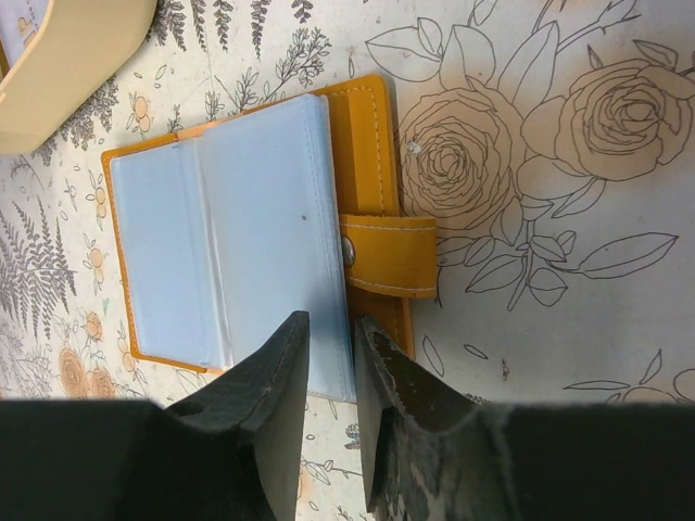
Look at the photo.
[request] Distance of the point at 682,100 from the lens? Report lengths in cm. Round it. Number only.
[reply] 10
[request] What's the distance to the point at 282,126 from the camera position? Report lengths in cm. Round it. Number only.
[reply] 14
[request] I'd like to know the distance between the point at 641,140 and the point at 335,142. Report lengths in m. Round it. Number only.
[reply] 0.08
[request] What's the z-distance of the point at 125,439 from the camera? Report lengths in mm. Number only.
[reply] 31
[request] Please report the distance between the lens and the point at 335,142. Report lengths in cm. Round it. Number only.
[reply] 14
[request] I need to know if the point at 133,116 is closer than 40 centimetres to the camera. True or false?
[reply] True.
